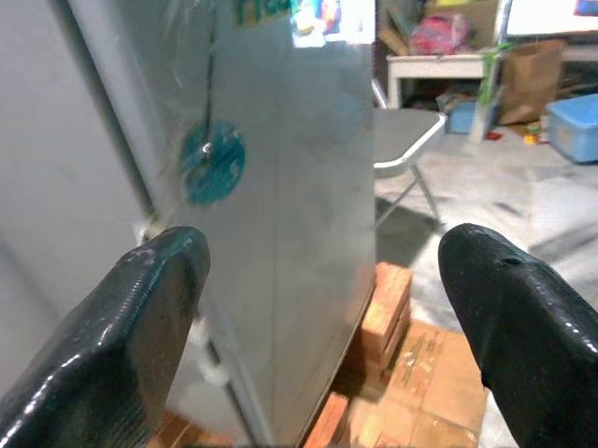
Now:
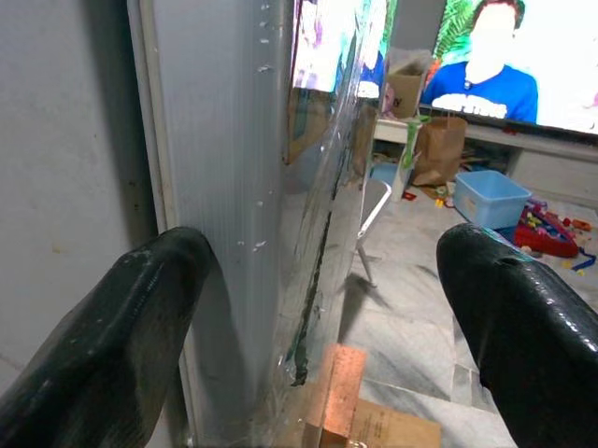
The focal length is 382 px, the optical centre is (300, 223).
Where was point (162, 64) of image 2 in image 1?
out of view
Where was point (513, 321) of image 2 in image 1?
on the gripper
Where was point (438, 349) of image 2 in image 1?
hidden
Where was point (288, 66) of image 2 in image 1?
out of view
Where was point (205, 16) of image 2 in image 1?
out of view
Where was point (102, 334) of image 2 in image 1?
on the gripper
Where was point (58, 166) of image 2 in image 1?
out of view
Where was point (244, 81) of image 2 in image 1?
out of view
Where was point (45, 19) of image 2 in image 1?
out of view
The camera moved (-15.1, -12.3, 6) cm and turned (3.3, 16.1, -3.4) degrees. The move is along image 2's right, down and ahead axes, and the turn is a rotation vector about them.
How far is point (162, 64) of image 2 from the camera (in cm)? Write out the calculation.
Match in image 1: out of view, so can't triangulate
Estimated depth ≈ 8.0 cm
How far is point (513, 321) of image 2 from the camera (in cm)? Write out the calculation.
Match in image 1: it moves with the camera, so can't triangulate
Estimated depth ≈ 6.8 cm
